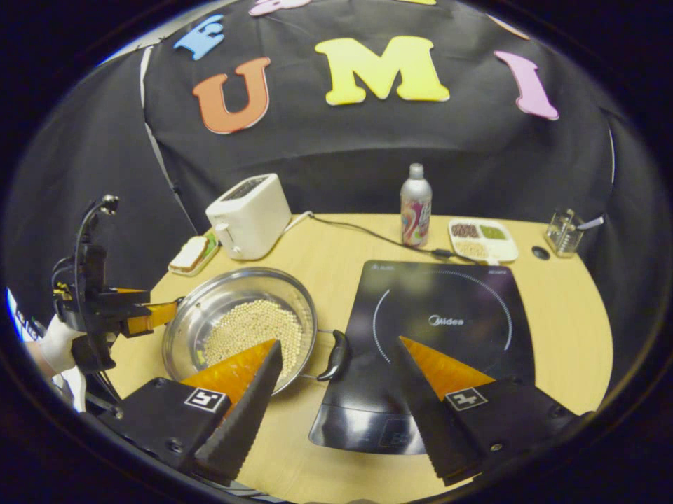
the table at (318, 259) z-depth	20.2 in
point-to-point distance the table at (318, 259)–the induction cooktop at (444, 329)	12.8 in
deeper of the point at (483, 356) and the induction cooktop at (444, 329)	The induction cooktop at (444, 329)
